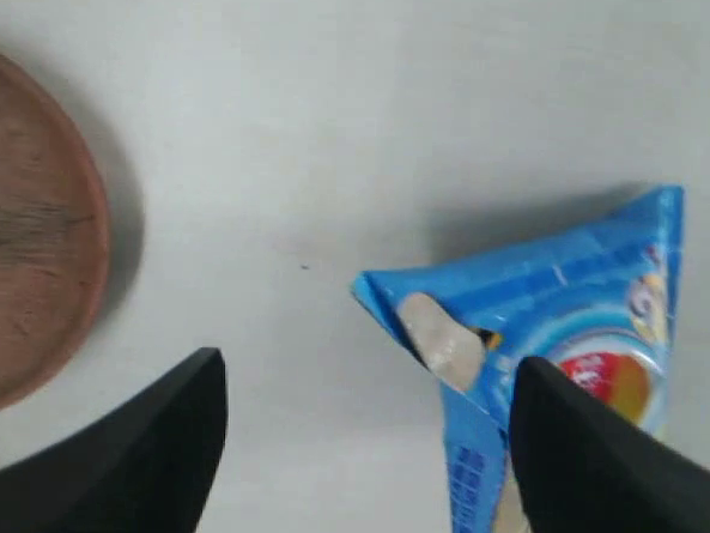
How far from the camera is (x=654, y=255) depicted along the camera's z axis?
0.199 meters

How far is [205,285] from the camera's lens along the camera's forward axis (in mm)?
235

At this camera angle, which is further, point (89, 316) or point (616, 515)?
point (89, 316)

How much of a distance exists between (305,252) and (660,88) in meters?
0.143

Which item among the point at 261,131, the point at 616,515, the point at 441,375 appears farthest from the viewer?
the point at 261,131

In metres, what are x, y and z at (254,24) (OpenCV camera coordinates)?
(-0.036, -0.086, 0.207)

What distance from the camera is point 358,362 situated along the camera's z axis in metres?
0.245

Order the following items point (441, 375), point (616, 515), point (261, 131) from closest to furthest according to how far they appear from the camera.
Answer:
point (616, 515) < point (441, 375) < point (261, 131)

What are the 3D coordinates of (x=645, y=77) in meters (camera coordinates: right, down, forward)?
(0.104, -0.068, 0.212)

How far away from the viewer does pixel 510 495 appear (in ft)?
0.633

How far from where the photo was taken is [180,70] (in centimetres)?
21.2

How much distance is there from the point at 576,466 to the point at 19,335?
222 millimetres

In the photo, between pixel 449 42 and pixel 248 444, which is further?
pixel 248 444

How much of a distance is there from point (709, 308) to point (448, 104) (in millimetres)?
137

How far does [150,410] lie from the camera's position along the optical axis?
90 mm

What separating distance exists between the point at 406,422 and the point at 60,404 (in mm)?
145

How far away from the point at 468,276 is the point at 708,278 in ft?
0.395

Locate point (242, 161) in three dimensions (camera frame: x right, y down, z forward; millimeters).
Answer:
(-43, -40, 222)

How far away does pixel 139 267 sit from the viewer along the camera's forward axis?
233 millimetres

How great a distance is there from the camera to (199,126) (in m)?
0.218

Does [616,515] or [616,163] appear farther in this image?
[616,163]

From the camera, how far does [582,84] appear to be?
213 millimetres

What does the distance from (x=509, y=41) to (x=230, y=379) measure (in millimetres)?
170
